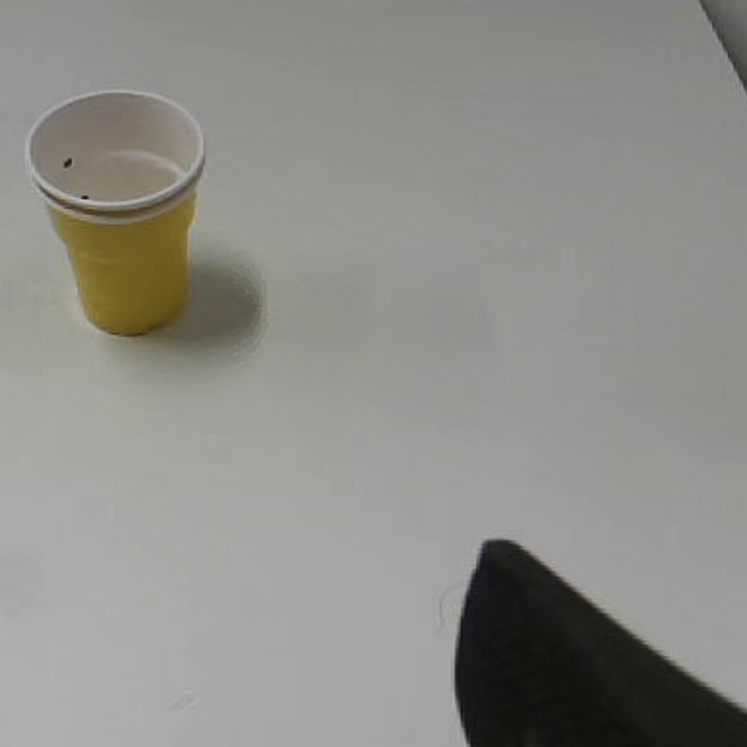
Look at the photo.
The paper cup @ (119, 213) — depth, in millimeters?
354 millimeters
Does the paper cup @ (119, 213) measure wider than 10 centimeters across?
nope
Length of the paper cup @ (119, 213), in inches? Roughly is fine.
4 inches
